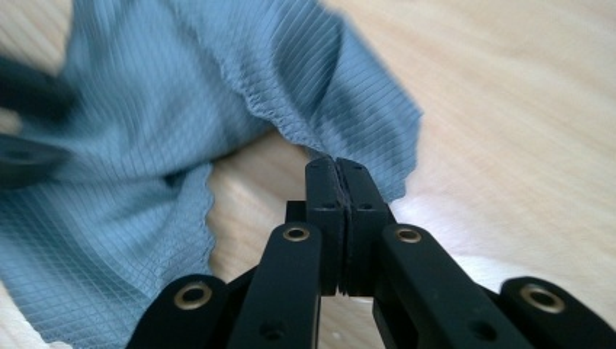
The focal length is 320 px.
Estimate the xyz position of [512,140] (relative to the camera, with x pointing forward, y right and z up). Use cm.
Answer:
(14.7, 9.6, 1.6)

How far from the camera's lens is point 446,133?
147 mm

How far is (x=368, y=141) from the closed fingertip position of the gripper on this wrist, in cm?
2.4

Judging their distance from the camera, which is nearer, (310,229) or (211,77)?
(310,229)

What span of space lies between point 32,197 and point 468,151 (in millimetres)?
165

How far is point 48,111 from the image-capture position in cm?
10.1

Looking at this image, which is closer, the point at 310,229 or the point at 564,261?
the point at 310,229

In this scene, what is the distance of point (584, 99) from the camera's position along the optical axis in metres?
0.160

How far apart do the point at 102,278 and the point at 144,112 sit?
0.201 feet

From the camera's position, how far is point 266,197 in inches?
5.11

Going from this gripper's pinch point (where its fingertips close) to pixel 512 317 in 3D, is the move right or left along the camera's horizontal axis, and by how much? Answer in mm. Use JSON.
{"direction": "right", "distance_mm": 27}

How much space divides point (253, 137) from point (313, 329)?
0.333 ft

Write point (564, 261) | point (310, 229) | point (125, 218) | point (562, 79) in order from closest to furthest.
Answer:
point (310, 229) → point (125, 218) → point (564, 261) → point (562, 79)

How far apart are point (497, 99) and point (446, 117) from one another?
0.100 ft

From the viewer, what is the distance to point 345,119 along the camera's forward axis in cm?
12.1

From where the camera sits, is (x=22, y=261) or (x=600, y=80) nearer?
(x=22, y=261)

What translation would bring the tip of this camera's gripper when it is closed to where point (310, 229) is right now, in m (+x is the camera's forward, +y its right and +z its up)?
(-0.040, -0.008, -0.006)

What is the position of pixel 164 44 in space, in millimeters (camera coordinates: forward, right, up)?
(122, -55, 50)

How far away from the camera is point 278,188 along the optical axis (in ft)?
0.432

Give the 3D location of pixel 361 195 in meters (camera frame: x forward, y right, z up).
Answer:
(0.082, 0.014, -0.006)

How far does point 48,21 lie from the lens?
0.524 feet

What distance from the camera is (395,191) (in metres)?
0.122

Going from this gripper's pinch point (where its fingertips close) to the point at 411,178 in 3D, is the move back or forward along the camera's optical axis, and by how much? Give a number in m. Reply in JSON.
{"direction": "forward", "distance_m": 0.021}

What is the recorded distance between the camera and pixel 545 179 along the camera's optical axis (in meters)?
0.140

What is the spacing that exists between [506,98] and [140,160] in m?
0.170

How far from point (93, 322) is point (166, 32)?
0.103 m

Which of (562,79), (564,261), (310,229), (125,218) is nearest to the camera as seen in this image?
(310,229)
